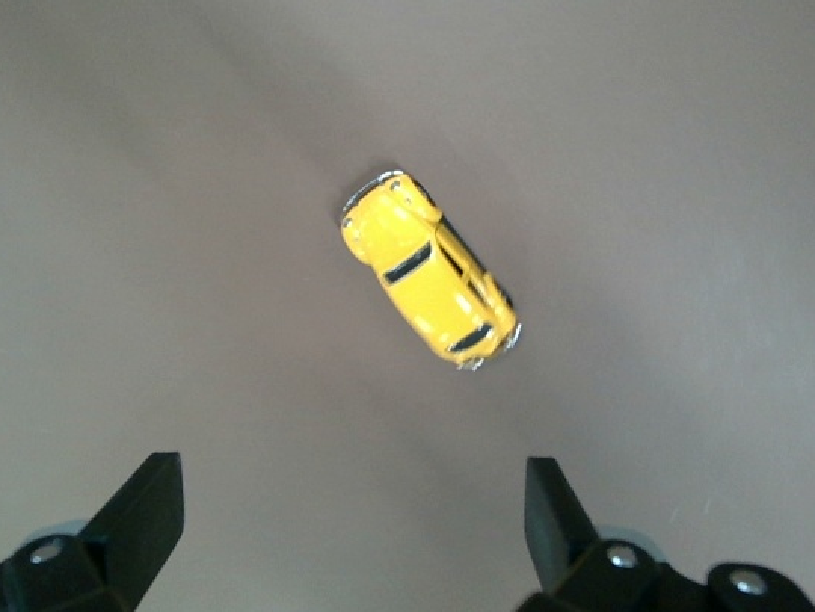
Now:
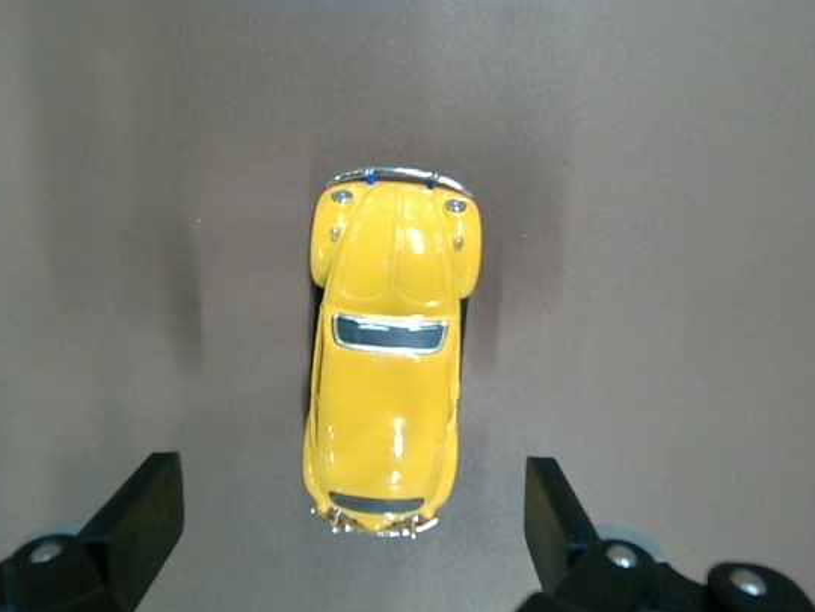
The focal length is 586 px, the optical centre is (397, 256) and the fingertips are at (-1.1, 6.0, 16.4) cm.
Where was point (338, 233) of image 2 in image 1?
[359, 237]
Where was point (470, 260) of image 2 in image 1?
[420, 204]
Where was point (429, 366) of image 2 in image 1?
[433, 264]
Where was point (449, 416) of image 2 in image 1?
[464, 278]
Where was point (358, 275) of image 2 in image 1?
[379, 249]
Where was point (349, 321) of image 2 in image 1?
[389, 272]
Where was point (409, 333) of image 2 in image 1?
[416, 257]
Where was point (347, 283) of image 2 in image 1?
[377, 256]
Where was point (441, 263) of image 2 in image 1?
[407, 216]
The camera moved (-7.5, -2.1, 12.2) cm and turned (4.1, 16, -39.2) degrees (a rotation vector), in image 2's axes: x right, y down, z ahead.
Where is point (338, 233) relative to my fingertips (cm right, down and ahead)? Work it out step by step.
Match in image 1: (359, 237)
Lens distortion: small
Corrected for the turn = (359, 237) rotated by (-4.1, -16, 39.2) degrees = (209, 199)
Disparity in x = 209 − 338 = -129 px
Pixels from centre = 209 − 397 = -188 px
Depth = (focal length × move right − pixels from centre × move ahead) / disparity = (586 × (-7.5) − (-188) × 12.2) / (-129) = (-4395 − (-2293.6)) / (-129) = -2101.4 / (-129) = 16.3 cm
Right of the camera = (x − centre x) × depth / focal length = (338 − 397) × 16.3 / 586 = -1.6 cm
Down from the camera = (y − centre y) × depth / focal length = (233 − 256) × 16.3 / 586 = -0.6 cm
Offset = (right, down, depth) − fingertips = (-1.6, -0.6, 16.3) − (-1.1, 6.0, 16.4) = (-0.5, -6.6, -0.1) cm
Between the fingers? no
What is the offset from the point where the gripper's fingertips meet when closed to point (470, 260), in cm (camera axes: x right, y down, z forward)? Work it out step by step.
Match in image 1: (420, 204)
Lens distortion: small
Corrected for the turn = (420, 204) rotated by (-4.1, -16, 39.2) degrees = (281, 214)
Disparity in x = 281 − 470 = -189 px
Pixels from centre = 281 − 397 = -116 px
Depth = (focal length × move right − pixels from centre × move ahead) / disparity = (586 × (-7.5) − (-116) × 12.2) / (-189) = (-4395 − (-1415.2)) / (-189) = -2979.8 / (-189) = 15.8 cm
Right of the camera = (x − centre x) × depth / focal length = (470 − 397) × 15.8 / 586 = 2.0 cm
Down from the camera = (y − centre y) × depth / focal length = (260 − 256) × 15.8 / 586 = 0.1 cm
Offset = (right, down, depth) − fingertips = (2.0, 0.1, 15.8) − (-1.1, 6.0, 16.4) = (3.1, -5.9, -0.6) cm
Between the fingers? no
